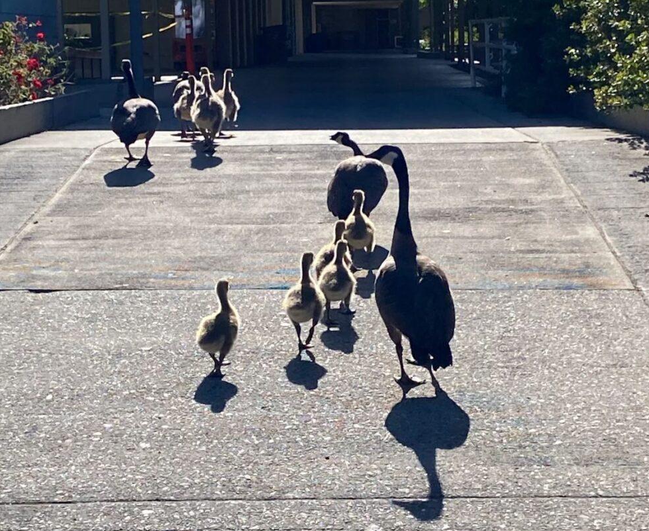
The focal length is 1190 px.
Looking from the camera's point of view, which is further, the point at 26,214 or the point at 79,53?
the point at 79,53

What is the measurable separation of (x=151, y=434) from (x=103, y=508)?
1.02m

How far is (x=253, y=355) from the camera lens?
27.3ft

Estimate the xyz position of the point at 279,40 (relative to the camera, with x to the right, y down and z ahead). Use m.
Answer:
(-2.00, -10.08, 53.48)

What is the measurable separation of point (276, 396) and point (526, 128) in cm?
1165

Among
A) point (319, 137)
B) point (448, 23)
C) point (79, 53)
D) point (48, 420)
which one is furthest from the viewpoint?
point (448, 23)

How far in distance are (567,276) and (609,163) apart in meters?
4.79

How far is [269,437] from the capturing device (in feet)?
22.2

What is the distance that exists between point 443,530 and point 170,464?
162cm

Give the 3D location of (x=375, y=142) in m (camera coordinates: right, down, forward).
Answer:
(0.73, -1.74, 16.89)

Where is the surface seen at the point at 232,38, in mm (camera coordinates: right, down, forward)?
(-3383, -8331, 43700)

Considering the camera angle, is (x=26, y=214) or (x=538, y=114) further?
(x=538, y=114)

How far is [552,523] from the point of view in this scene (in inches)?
222

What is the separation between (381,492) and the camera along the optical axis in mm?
6003

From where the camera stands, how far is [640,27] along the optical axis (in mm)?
15251

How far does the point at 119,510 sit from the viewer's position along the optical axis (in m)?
5.85

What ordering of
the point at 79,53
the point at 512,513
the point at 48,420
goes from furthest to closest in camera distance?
the point at 79,53 > the point at 48,420 > the point at 512,513

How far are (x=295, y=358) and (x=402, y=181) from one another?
1.42 m

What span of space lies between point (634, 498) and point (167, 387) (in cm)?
310

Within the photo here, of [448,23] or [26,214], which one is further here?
[448,23]

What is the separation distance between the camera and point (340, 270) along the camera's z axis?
8.81 metres

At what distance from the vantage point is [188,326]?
903 centimetres

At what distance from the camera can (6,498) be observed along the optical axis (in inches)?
236
